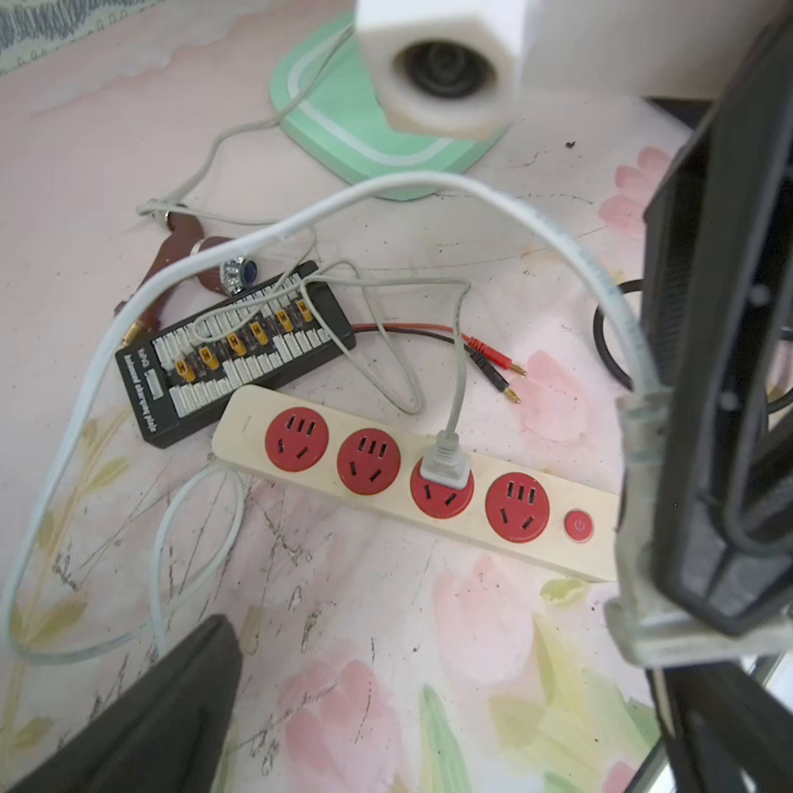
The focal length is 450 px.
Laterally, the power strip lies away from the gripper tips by 62 millimeters right.
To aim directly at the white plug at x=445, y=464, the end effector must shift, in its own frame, down.
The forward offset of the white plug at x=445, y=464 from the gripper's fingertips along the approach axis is 136 millimeters.
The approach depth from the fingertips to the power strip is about 134 millimeters.
